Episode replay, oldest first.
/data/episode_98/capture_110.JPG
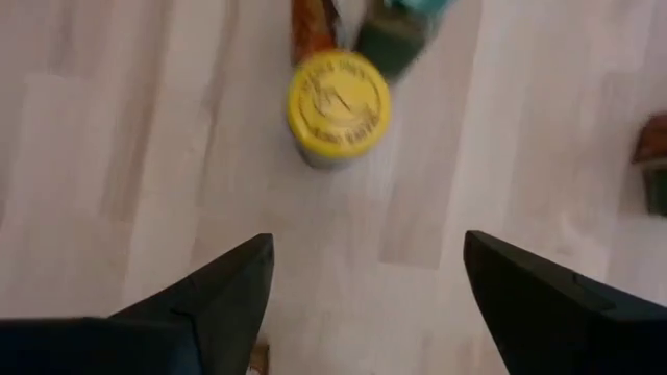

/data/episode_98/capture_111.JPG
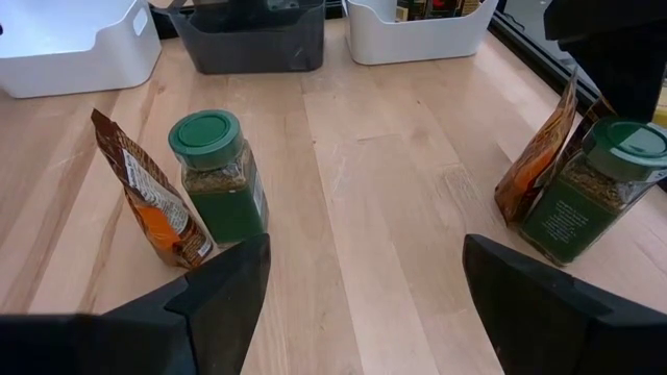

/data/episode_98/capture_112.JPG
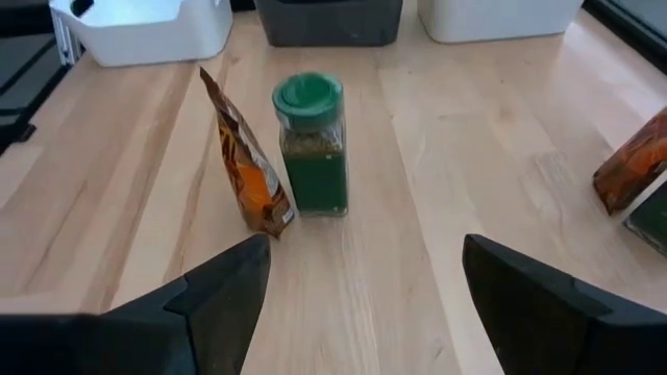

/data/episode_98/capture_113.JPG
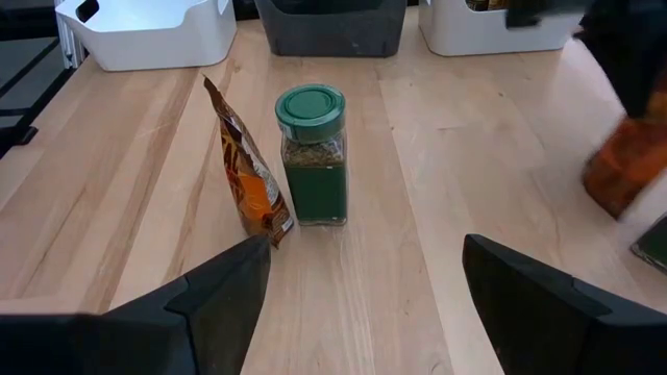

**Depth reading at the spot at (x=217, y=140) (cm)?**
I'd estimate 36.0 cm.

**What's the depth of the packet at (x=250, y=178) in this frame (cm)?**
About 21.1 cm from the camera.

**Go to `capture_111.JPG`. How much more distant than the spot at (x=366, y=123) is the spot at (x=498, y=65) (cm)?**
The spot at (x=498, y=65) is 7.1 cm farther back.

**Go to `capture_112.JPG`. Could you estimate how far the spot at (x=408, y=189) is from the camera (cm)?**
Maybe 29.1 cm.

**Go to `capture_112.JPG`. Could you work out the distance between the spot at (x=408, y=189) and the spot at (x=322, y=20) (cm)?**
They're about 26.2 cm apart.

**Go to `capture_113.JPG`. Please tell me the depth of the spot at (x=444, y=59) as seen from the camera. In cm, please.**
About 44.3 cm.

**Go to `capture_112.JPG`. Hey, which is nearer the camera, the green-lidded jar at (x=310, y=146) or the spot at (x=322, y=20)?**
The green-lidded jar at (x=310, y=146), I think.

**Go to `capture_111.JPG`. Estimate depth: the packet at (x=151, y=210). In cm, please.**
Estimated at 20.8 cm.

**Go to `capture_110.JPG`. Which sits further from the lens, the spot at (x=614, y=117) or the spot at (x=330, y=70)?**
The spot at (x=614, y=117) is further away.

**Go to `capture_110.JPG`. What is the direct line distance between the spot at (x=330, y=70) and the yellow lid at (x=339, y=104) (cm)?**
Just about 1.6 cm.

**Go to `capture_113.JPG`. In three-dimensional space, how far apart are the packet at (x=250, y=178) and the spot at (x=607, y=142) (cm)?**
Straight line: 27.8 cm.

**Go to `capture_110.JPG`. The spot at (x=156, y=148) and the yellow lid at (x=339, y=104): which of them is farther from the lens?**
My answer is the spot at (x=156, y=148).

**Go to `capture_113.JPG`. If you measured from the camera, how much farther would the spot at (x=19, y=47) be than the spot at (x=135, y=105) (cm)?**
12.0 cm behind.

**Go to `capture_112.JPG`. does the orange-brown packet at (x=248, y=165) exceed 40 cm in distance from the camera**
no

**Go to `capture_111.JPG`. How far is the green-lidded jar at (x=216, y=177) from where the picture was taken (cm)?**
That's 21.8 cm.

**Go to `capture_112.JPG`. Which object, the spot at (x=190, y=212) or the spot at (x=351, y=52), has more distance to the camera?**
It would be the spot at (x=351, y=52).

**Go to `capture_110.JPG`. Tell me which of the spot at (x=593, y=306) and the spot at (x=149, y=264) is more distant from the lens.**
Looks like the spot at (x=149, y=264).

